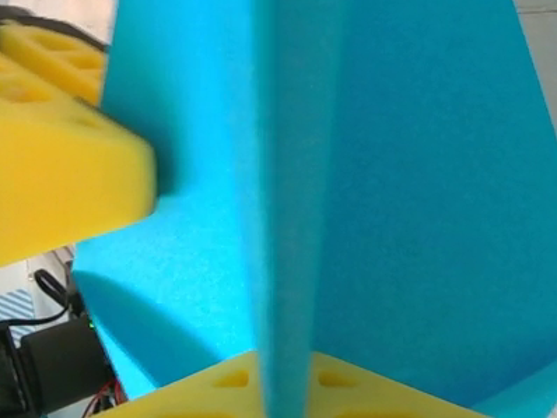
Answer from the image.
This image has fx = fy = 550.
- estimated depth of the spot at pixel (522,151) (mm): 117
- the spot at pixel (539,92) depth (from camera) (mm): 118
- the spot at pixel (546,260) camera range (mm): 121
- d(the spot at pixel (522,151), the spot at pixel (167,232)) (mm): 77
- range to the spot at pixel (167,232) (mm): 112
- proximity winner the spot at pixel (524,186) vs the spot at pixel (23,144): spot at pixel (23,144)
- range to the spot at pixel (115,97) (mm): 108
